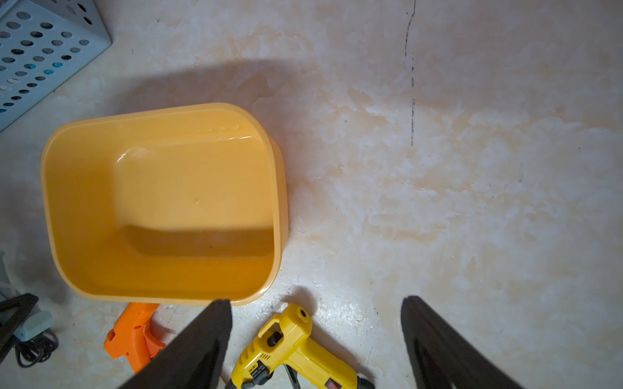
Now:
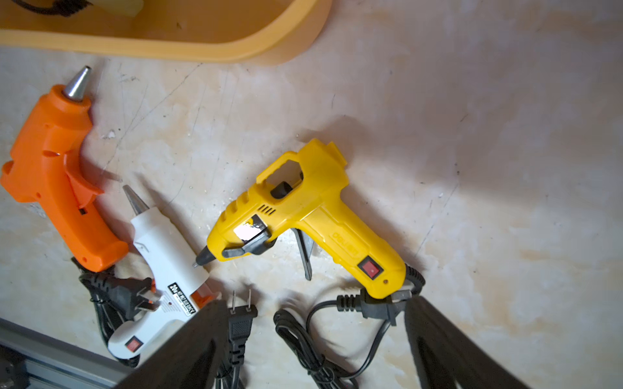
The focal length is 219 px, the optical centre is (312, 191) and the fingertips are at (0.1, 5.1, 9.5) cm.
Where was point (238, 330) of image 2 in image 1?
out of view
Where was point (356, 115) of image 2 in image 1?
[312, 285]
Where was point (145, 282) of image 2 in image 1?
out of view
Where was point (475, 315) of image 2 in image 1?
out of view
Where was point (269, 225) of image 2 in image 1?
[267, 366]
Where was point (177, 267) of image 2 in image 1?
out of view
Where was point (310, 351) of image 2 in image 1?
out of view
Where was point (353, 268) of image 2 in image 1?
[322, 387]
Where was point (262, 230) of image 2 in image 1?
[263, 369]
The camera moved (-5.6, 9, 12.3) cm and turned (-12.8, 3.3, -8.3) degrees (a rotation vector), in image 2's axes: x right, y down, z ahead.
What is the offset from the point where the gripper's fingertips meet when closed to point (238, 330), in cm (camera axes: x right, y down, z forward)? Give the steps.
Same point in image 1: out of view, so can't triangulate
Depth ≈ 18.7 cm
Right of the camera ≈ -6.3 cm
Down from the camera ≈ 11.1 cm
Offset = (right, down, depth) - fingertips = (-6.3, 11.1, 18.7) - (0.1, 5.1, 9.5) = (-6.4, 6.0, 9.2) cm
Between the fingers? no
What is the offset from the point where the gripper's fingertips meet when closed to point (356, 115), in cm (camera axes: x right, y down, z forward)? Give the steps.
Same point in image 1: (312, 285)
Lens distortion: small, but non-square pixels can throw off triangulation
Depth ≈ 14.9 cm
Right of the camera ≈ 3.0 cm
Down from the camera ≈ -4.9 cm
Offset = (right, down, depth) - fingertips = (3.0, -4.9, 14.9) - (0.1, 5.1, 9.5) = (2.9, -10.0, 5.4) cm
Between the fingers? no
